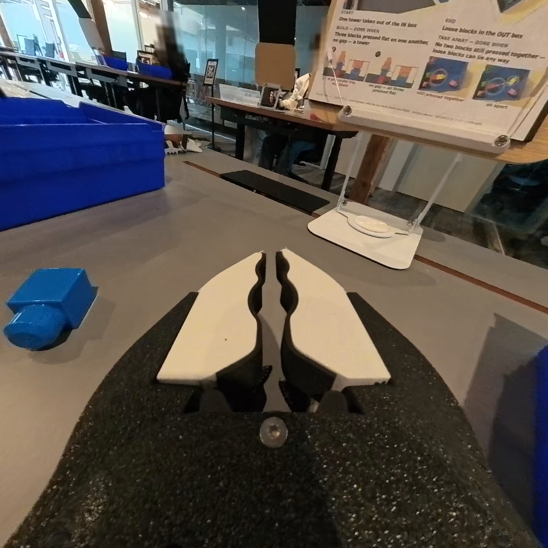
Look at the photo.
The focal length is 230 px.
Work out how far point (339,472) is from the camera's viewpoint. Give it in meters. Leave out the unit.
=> 0.043
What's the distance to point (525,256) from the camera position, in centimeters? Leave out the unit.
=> 209.5
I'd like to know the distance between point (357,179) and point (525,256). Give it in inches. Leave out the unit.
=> 65.6
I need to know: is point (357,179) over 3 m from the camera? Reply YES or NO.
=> NO
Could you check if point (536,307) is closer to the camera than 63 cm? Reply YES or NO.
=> YES
